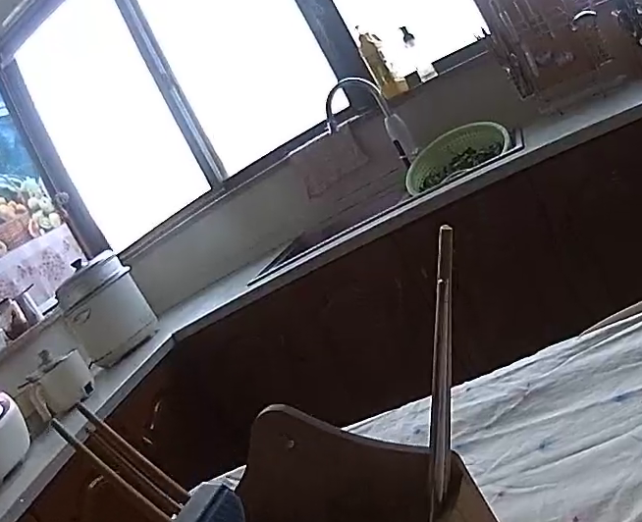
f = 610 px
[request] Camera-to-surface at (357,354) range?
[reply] Somewhere near 1.6m.
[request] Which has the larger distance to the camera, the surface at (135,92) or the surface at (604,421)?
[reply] The surface at (135,92) is the farther one.
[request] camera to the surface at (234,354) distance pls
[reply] 1.7m or so.
